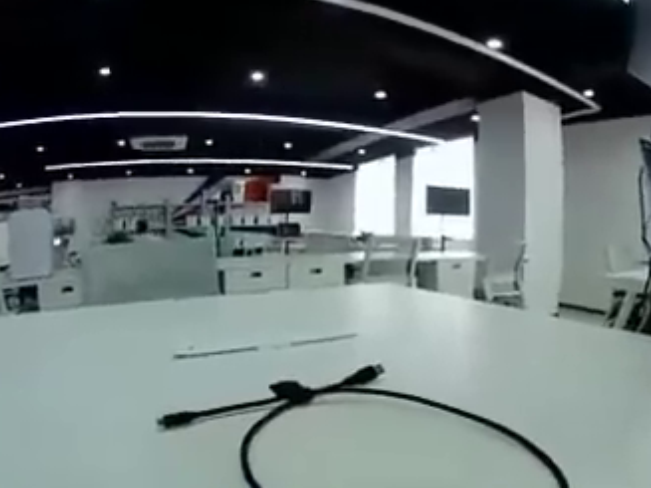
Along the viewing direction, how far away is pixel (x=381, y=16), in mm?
3270 millimeters.
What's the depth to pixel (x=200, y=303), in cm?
107 centimeters.
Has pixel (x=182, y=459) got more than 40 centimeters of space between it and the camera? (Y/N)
N.
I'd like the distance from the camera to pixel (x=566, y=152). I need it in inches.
198 inches.
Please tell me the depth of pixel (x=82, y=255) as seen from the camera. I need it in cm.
116 centimeters.
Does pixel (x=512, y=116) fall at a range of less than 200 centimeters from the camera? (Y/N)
N.
